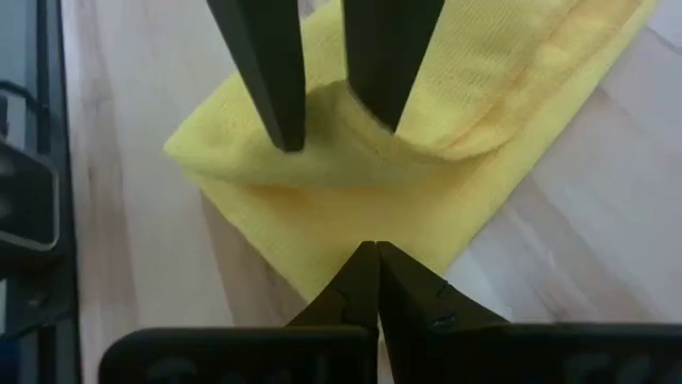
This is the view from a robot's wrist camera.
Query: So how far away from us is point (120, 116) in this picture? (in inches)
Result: Depth: 6.7 inches.
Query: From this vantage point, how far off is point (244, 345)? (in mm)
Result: Point (244, 345) sits about 35 millimetres away.
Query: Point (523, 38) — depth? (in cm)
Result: Looks like 14.1 centimetres.
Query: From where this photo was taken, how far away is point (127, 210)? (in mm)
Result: It's roughly 145 millimetres from the lens.
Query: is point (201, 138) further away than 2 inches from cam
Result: Yes.
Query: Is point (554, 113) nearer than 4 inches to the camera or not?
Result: No.
